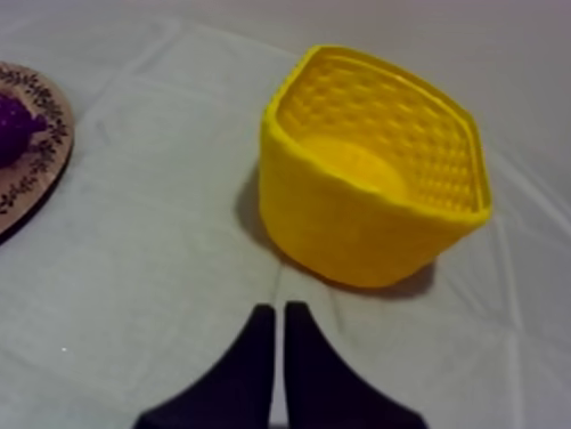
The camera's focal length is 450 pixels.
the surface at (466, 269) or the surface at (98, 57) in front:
The surface at (466, 269)
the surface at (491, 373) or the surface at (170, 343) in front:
The surface at (170, 343)
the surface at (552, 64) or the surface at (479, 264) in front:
The surface at (479, 264)
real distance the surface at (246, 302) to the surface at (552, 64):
0.57 m
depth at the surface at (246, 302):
0.31 m
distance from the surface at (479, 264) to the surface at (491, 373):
0.12 m
